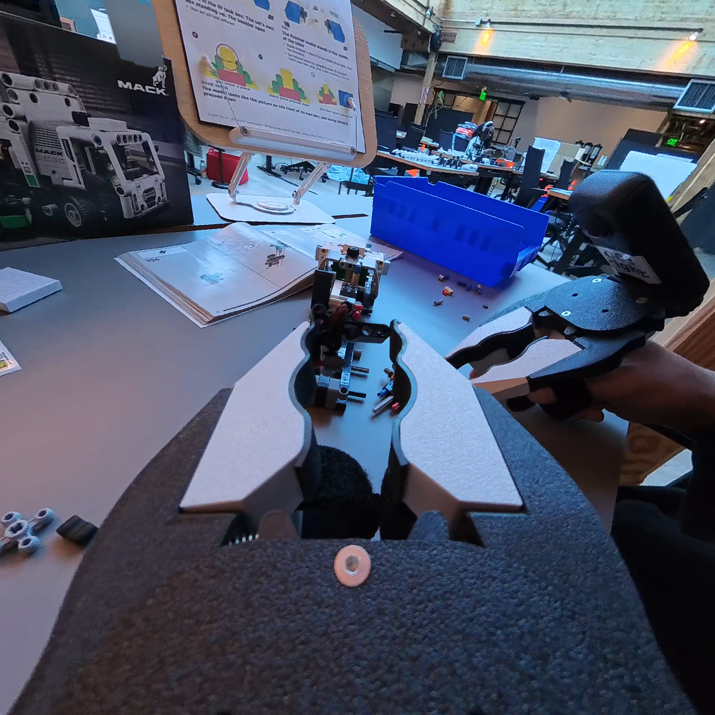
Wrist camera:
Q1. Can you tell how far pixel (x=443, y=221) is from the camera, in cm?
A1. 50.4 cm

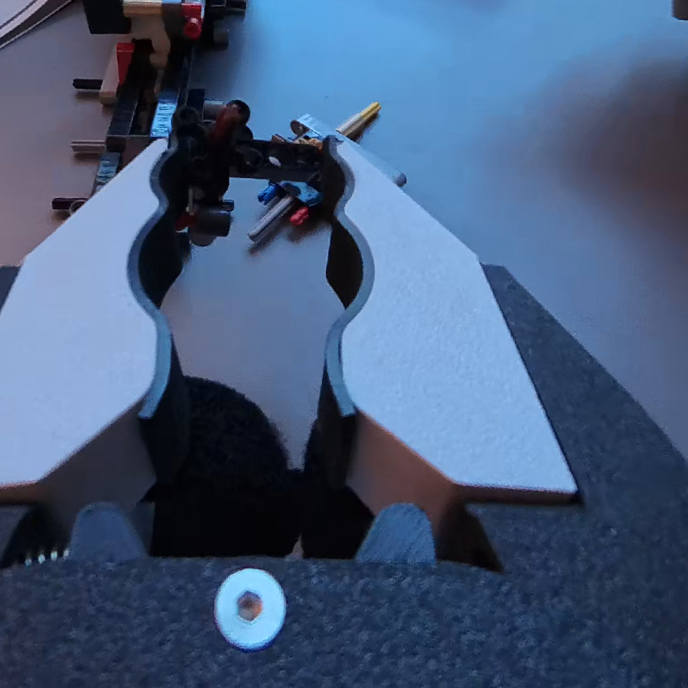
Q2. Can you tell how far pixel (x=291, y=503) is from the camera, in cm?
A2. 17.5 cm

